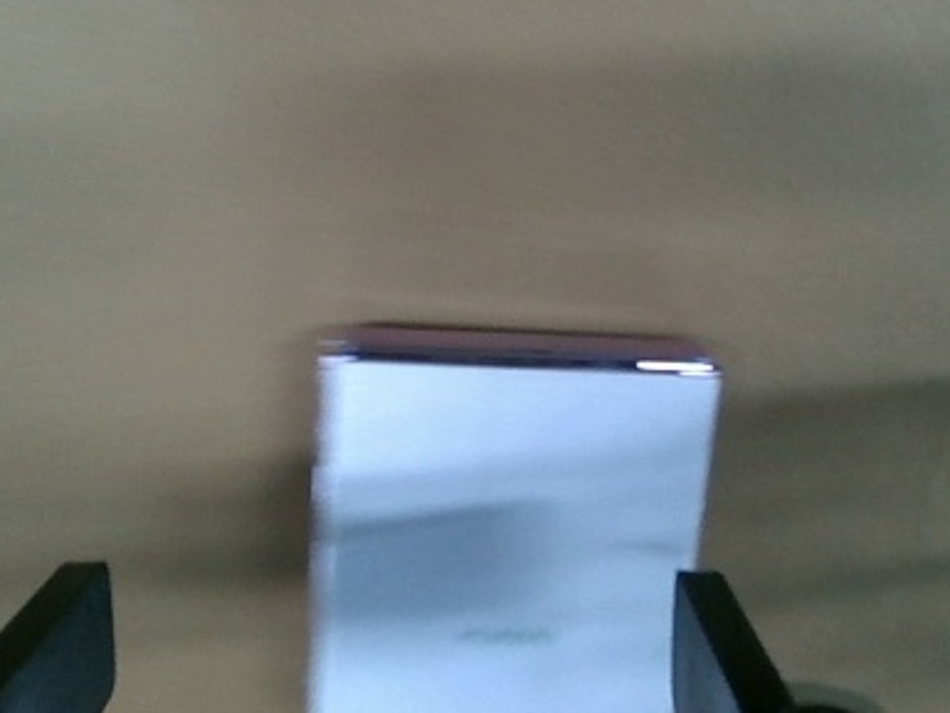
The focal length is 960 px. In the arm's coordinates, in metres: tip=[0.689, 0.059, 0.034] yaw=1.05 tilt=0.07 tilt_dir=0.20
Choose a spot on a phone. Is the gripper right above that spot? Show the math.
Phone: at (509, 551)
Going straight down, the gripper lands at: (403, 519)
Error right in the picture ≈ 0.022 m
Error up in the picture ≈ -0.008 m
Picture right, in the arm's axes = (cos(yaw), sin(yaw)) = (cos(1.05), sin(1.05)) = (0.498, 0.867)
Picture up, in the arm's axes = (-sin(yaw), cos(yaw)) = (-0.867, 0.498)
Move = error right * picture right + error up * picture up = 0.022 * (0.498, 0.867) + (-0.008) * (-0.867, 0.498) = (0.018, 0.015) m
Goal = tip + move = (0.689, 0.059) + (0.018, 0.015) = (0.707, 0.074) m
Length of the move = sqrt(0.018^2 + 0.015^2) = 0.023 m
Lined up (within 0.02 m)? 0.023 >= 0.02, so no
